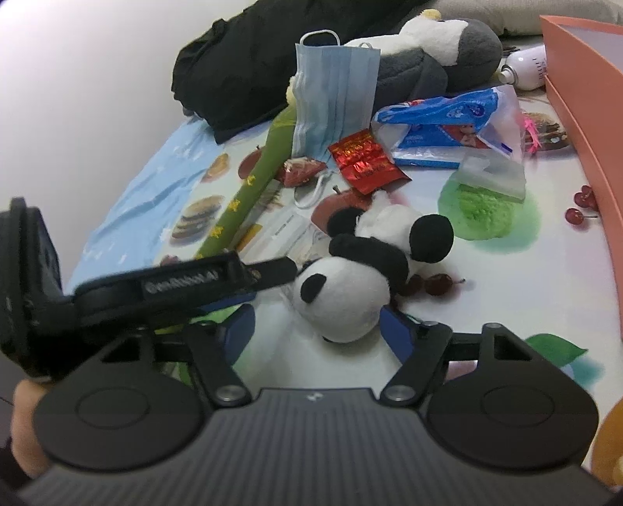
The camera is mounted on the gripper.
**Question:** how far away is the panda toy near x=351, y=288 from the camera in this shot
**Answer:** Around 0.155 m

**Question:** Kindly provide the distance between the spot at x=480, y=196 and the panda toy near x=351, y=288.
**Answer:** Around 0.157 m

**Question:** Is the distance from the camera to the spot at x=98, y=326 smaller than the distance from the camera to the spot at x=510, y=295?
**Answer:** Yes

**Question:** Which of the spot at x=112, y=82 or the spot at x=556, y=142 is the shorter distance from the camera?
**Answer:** The spot at x=556, y=142

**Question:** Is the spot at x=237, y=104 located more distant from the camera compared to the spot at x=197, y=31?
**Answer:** No

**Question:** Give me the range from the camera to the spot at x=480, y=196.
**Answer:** Around 0.223 m

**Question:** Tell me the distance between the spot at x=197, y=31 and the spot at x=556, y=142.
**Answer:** Around 2.119 m

